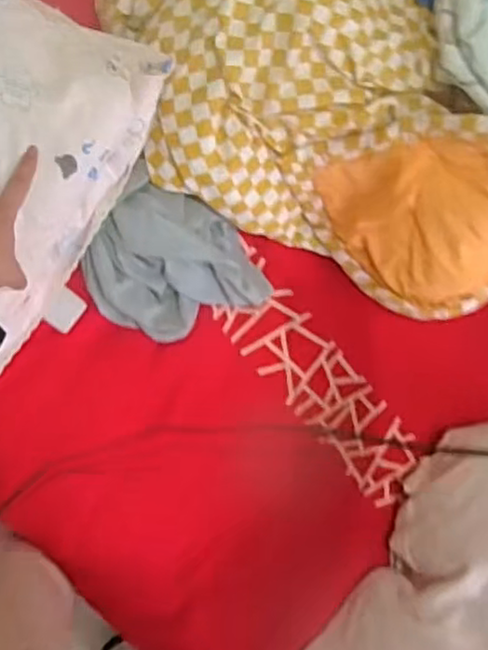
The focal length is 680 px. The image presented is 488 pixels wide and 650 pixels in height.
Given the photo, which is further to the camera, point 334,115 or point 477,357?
point 477,357

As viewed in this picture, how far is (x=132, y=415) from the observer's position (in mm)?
942

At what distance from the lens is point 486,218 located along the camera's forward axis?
2.839ft

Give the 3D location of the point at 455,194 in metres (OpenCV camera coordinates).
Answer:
(0.262, -0.166, 0.875)

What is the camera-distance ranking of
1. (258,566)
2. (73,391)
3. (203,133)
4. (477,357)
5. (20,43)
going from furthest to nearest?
(477,357) → (258,566) → (73,391) → (203,133) → (20,43)

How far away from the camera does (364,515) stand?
1.046m

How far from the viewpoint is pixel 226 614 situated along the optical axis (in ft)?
3.268

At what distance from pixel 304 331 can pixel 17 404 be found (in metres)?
0.411

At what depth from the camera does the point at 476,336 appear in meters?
1.115

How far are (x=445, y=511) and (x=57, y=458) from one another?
1.683 ft

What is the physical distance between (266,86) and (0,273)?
40.9cm

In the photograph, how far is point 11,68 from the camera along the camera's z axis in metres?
0.739

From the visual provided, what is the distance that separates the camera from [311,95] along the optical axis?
0.828 metres

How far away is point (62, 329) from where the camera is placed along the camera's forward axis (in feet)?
2.906

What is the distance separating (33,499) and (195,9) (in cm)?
65.0

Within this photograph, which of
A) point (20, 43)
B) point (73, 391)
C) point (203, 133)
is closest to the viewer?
point (20, 43)

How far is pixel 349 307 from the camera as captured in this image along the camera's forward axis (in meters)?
1.102

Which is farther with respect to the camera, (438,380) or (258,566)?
(438,380)

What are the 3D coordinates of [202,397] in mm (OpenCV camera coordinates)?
(-61, 99, 978)

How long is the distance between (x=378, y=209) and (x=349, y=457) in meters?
0.362

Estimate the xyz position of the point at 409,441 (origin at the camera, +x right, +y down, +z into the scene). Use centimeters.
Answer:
(24.2, 17.0, 107.8)

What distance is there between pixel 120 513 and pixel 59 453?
0.123 metres

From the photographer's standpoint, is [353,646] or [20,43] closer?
[20,43]
